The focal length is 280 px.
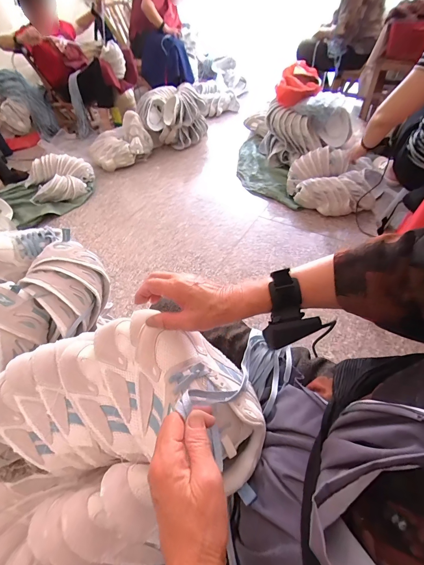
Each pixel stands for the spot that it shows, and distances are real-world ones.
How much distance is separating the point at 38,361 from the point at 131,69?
2.286 metres

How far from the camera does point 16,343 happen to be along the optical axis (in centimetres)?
51.4

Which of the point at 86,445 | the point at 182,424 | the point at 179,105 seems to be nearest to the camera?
the point at 182,424

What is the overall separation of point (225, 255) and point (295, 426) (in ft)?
3.005

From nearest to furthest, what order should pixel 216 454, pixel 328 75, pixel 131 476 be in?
1. pixel 216 454
2. pixel 131 476
3. pixel 328 75

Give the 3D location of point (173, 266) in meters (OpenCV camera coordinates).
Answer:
(-0.169, -0.071, 1.239)

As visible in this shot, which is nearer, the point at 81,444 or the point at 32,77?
the point at 81,444

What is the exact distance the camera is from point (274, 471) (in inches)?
12.23

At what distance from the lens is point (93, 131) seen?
2076mm

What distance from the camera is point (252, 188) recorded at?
5.059 ft

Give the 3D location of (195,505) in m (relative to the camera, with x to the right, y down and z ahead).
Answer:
(-0.012, 0.169, 0.216)

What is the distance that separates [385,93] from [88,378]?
8.347ft

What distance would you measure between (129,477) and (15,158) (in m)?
2.298

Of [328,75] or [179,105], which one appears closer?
[179,105]

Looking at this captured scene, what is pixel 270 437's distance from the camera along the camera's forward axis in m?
0.361

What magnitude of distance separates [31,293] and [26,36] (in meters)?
1.989

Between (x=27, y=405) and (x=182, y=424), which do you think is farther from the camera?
(x=27, y=405)

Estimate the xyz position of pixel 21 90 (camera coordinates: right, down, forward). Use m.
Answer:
(-1.362, -1.376, 2.034)

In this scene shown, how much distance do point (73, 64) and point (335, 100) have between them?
1.690 meters

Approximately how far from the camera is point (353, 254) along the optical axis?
32.8cm

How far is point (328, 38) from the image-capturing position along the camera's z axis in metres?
2.008

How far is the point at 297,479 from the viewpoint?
0.965 ft

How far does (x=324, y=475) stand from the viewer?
0.849 ft
